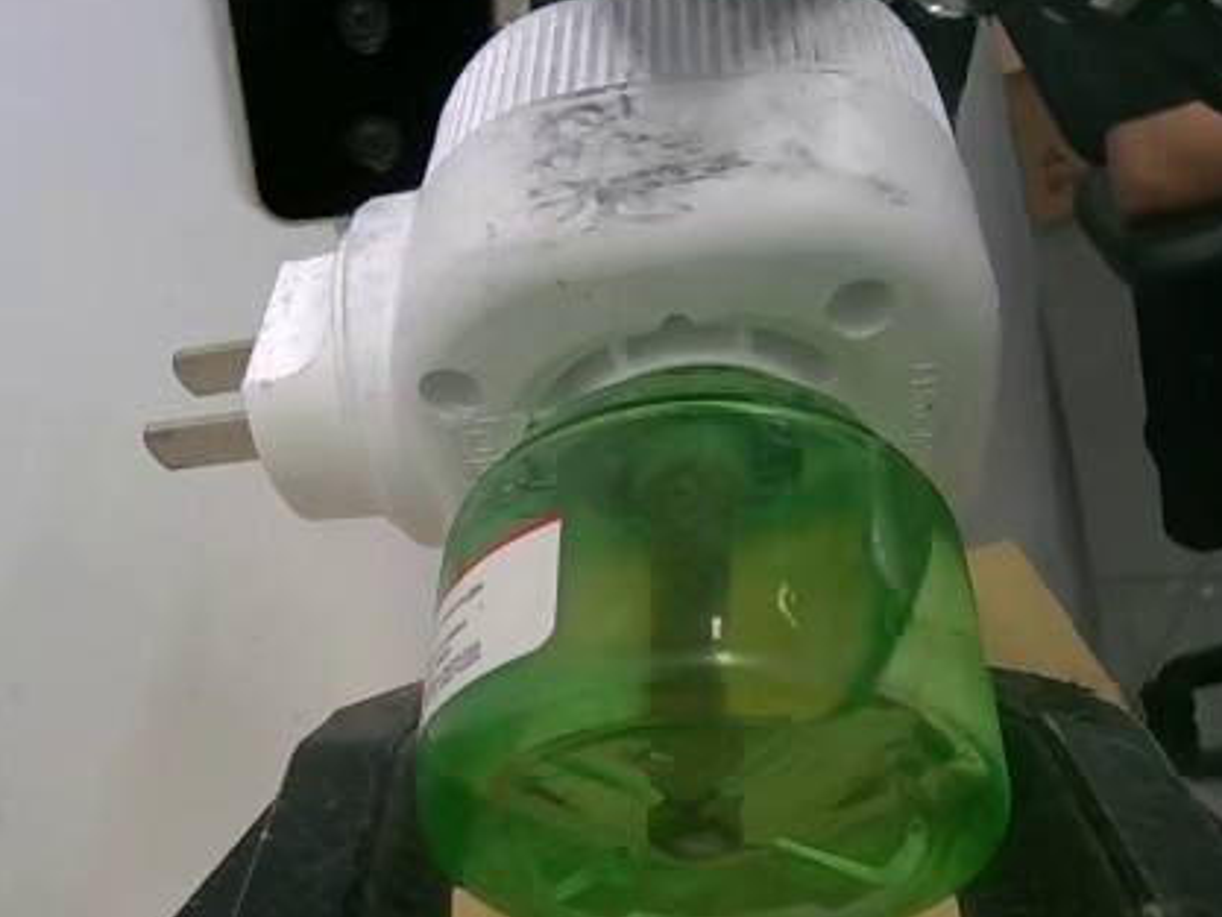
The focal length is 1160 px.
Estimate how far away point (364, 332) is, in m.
0.111
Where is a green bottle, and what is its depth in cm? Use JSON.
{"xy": [710, 736], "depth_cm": 7.2}
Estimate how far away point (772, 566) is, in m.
0.073
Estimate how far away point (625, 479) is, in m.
0.079
